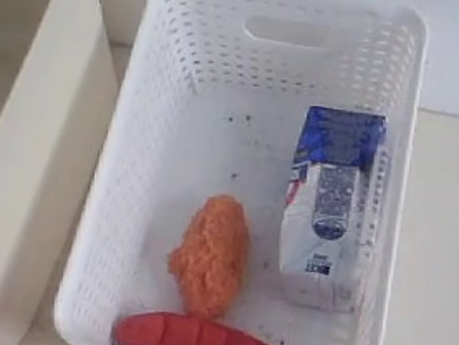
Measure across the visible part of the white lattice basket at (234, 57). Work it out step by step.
Actual size ≈ 14.5 cm
Opposite edges: (99, 164), (399, 217)
Apparent size = sqrt((399 - 99)^2 + (217 - 164)^2) = 305 px
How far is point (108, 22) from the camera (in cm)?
50.1
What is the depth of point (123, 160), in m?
0.405
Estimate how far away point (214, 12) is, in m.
0.450
